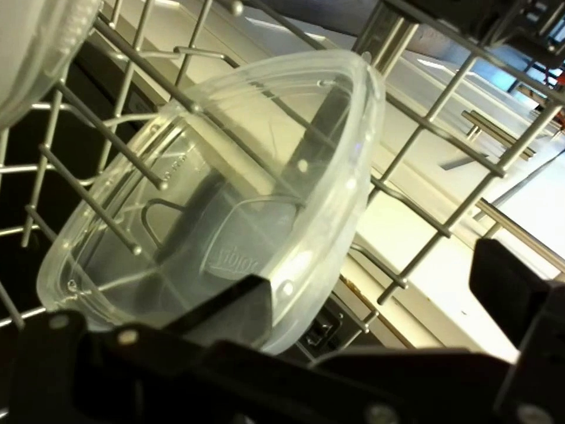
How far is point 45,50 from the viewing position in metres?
0.127

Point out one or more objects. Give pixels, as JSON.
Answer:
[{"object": "clear plastic container", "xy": [249, 235]}]

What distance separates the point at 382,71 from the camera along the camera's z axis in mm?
247

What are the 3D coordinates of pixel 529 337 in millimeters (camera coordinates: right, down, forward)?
(53, 27, 93)

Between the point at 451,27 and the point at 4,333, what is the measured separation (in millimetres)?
298

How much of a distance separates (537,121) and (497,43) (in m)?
0.040

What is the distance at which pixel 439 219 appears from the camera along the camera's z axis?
0.476 meters

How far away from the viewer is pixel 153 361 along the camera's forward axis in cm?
9.4

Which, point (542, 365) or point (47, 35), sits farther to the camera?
point (47, 35)

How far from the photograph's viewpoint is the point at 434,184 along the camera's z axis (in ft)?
1.770

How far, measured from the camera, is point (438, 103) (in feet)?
0.720

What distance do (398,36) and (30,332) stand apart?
22.1 centimetres

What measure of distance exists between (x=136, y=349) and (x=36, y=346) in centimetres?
2.1

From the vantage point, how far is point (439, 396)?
0.084 m

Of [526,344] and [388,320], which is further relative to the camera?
[388,320]

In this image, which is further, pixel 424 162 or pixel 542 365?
pixel 424 162

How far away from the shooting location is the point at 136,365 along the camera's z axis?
0.300ft

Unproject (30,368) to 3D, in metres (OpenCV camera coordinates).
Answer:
(-0.051, 0.032, 0.087)
